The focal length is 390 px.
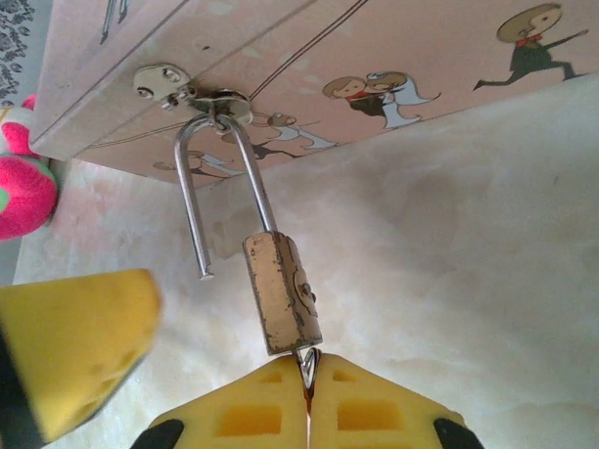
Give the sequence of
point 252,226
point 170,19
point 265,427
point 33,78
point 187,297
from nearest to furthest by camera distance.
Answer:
point 265,427, point 170,19, point 252,226, point 187,297, point 33,78

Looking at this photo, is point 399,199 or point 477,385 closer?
point 477,385

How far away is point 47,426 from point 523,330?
153 millimetres

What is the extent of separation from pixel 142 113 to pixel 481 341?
0.13 m

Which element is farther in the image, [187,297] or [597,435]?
[187,297]

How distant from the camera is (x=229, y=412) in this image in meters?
0.07

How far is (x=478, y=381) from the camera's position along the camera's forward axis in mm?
109

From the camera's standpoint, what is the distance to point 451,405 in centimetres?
11.3

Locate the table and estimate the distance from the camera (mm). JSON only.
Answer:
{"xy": [479, 268], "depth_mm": 115}

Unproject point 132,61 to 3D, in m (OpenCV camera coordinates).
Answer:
(-0.046, -0.045, 0.106)

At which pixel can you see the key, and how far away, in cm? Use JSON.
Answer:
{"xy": [304, 366], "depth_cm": 8.4}

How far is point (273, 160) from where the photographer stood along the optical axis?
0.593 ft

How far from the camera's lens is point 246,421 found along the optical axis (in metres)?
0.07

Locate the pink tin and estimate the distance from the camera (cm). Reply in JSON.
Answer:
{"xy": [400, 43], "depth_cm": 9.6}

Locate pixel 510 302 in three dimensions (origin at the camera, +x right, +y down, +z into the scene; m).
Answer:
(0.060, 0.022, 0.107)

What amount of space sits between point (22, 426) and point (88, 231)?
26.6cm

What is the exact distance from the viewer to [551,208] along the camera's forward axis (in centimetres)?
10.4

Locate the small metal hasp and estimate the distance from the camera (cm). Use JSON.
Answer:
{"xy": [219, 100], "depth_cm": 11.9}

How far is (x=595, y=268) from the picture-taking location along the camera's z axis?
0.10 m

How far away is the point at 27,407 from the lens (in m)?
0.13

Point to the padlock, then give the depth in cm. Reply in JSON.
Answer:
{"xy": [283, 292], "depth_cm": 8.8}

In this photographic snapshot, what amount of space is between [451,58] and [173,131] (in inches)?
3.96
